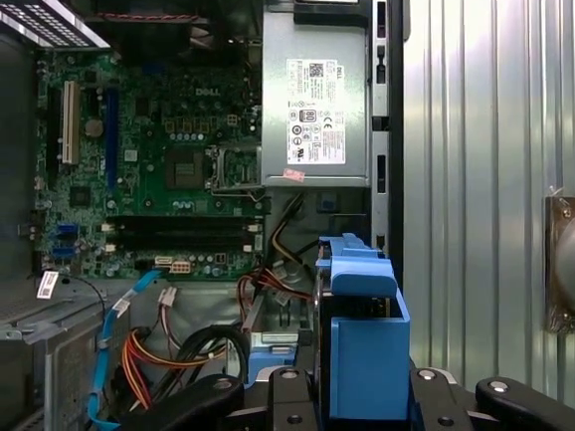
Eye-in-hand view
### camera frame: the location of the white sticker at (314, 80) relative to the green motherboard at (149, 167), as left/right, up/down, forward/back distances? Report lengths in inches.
7.0 in right; 2.2 in up; 5.0 in back.

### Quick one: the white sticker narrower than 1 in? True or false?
False.

